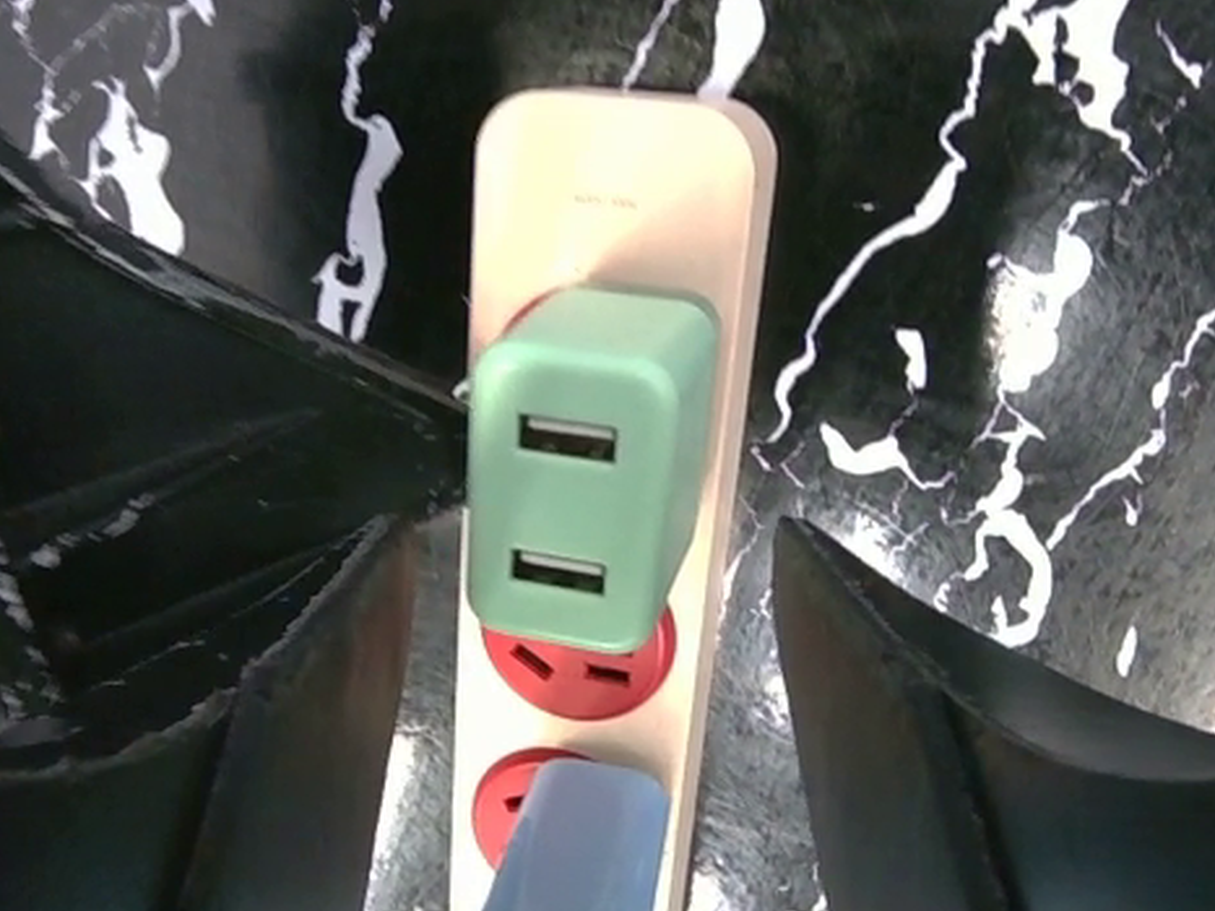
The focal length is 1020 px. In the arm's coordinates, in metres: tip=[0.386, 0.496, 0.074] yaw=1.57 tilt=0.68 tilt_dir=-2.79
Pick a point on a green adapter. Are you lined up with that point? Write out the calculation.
Green adapter: at (594, 389)
Going straight down, the gripper lands at: (588, 544)
Error right in the image ≈ 0.007 m
Error up in the image ≈ 0.028 m
Image right, in the arm's axes = (cos(yaw), sin(yaw)) = (cos(1.57), sin(1.57)) = (0.001, 1.000)
Image up, in the arm's axes = (-sin(yaw), cos(yaw)) = (-1.000, 0.001)
Move = error right * image right + error up * image up = 0.007 * (0.001, 1.000) + 0.028 * (-1.000, 0.001) = (-0.028, 0.007) m
Goal = tip + move = (0.386, 0.496) + (-0.028, 0.007) = (0.358, 0.503) m
Length of the move = sqrt((-0.028)^2 + 0.007^2) = 0.029 m
Lined up (within 0.02 m)? 0.029 >= 0.02, so no
